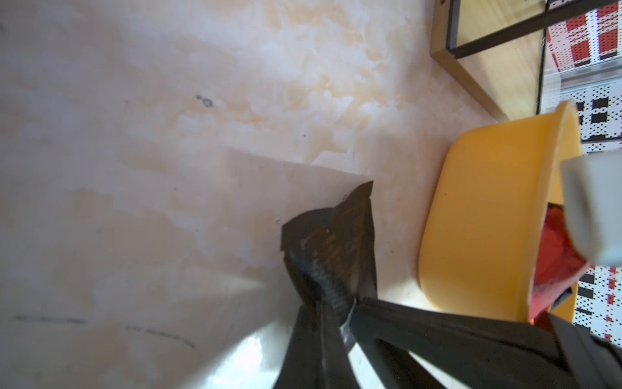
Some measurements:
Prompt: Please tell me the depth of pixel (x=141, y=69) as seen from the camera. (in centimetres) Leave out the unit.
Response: 6.7

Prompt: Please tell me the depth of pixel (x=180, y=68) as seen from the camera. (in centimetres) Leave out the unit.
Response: 7.3

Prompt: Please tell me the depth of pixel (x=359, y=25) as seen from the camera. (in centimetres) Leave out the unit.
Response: 11.9

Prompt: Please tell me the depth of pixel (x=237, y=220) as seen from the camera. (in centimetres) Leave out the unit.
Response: 8.6

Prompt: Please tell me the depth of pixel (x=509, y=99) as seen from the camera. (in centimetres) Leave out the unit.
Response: 25.2

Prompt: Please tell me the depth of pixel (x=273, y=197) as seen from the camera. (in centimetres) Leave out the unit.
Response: 9.5

